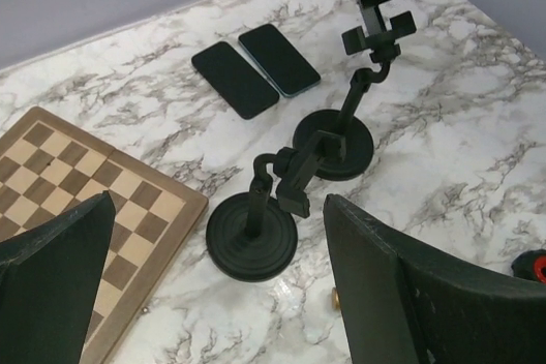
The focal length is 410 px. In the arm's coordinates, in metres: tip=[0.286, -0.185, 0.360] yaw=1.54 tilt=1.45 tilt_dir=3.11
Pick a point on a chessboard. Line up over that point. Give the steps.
Chessboard: at (36, 201)
Spot straight below the gripper: (219, 343)
Gap right in the picture ~ -0.226 m
Gap up in the picture ~ 0.153 m
Picture right, in the arm's axes = (cos(yaw), sin(yaw)) = (cos(1.54), sin(1.54)) = (0.031, 1.000)
Picture up, in the arm's axes = (-sin(yaw), cos(yaw)) = (-1.000, 0.031)
Move = gap right * picture right + gap up * picture up = -0.226 * (0.031, 1.000) + 0.153 * (-1.000, 0.031) = (-0.160, -0.221) m
Target = tip + move = (0.286, -0.185) + (-0.160, -0.221) = (0.126, -0.406) m
Distance to move = sqrt((-0.160)**2 + (-0.221)**2) = 0.273 m
Lined up to begin with (within 0.02 m)? 0.273 >= 0.02, so no
